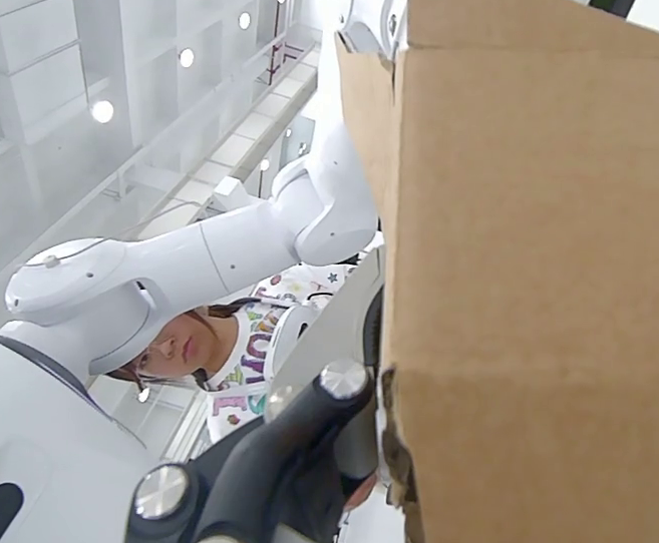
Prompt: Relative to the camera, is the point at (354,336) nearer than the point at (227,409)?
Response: yes

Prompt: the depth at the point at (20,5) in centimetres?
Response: 434.4 centimetres

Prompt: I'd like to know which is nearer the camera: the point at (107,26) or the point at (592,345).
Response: the point at (592,345)

